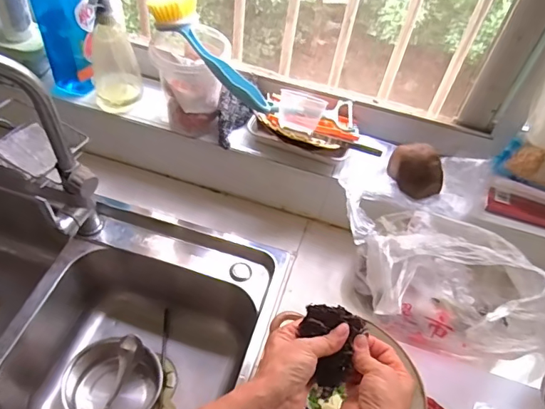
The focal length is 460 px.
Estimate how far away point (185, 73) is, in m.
0.71
